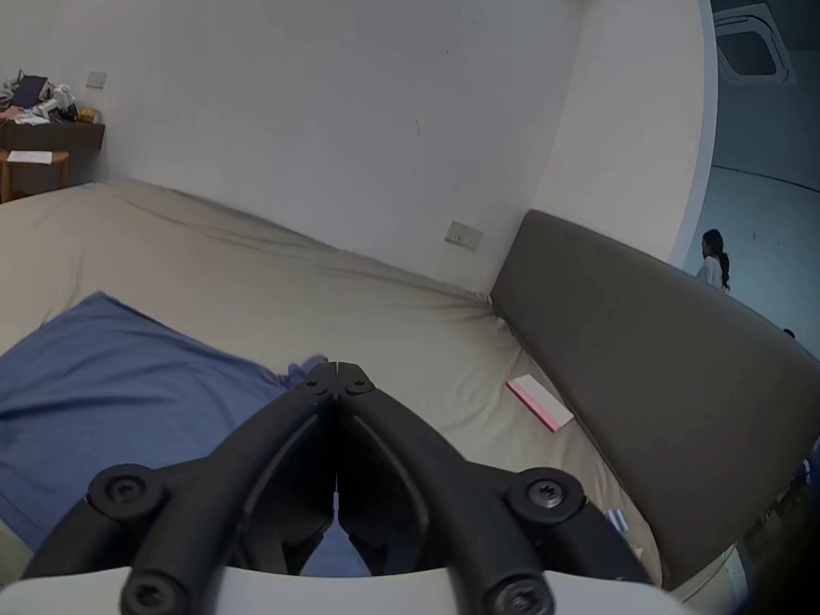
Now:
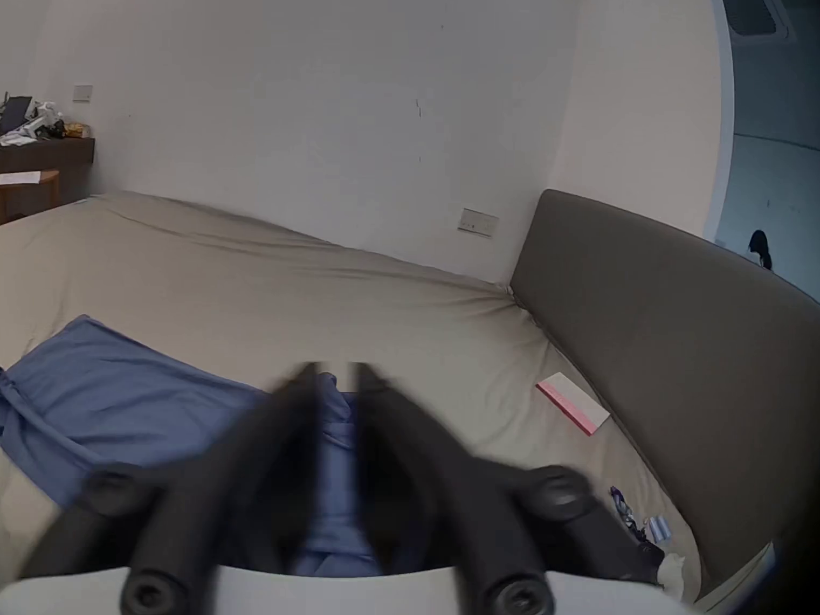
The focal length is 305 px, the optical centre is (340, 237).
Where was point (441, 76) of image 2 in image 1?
[440, 97]
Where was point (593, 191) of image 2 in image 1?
[573, 213]
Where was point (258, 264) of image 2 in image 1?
[259, 258]
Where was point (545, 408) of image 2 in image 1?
[512, 404]
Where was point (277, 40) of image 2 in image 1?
[290, 49]
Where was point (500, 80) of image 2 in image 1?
[495, 104]
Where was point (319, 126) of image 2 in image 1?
[323, 134]
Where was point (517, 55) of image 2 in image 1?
[514, 82]
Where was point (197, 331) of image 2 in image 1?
[205, 312]
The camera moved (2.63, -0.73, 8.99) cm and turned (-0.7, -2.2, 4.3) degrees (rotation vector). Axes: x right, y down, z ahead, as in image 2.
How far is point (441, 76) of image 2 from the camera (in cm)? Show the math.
Same point in image 1: (440, 97)
Lens distortion: too large to triangulate
Estimated depth ≈ 111.4 cm
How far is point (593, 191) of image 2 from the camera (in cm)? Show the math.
Same point in image 1: (573, 213)
Lens distortion: too large to triangulate
Estimated depth ≈ 88.1 cm
